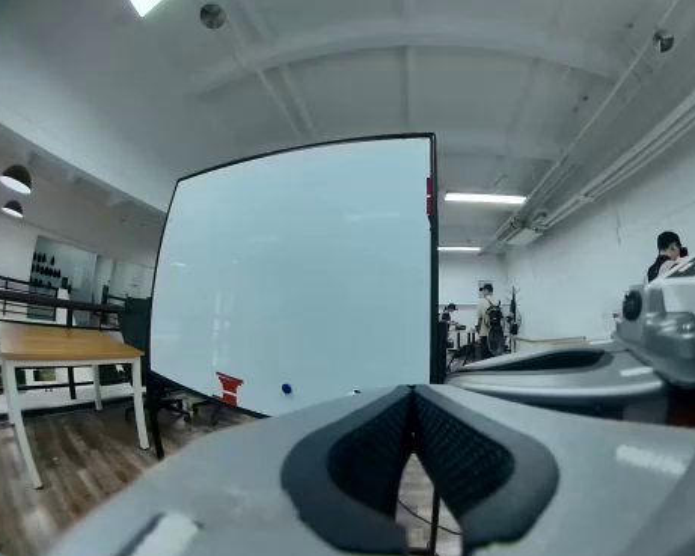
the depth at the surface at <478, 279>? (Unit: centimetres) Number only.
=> 551.6
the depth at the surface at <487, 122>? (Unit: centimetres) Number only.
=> 240.1
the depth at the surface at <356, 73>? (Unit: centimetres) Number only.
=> 218.8
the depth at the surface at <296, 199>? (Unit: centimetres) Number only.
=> 73.7
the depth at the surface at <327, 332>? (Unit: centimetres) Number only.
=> 64.5
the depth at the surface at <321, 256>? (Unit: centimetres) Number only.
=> 67.7
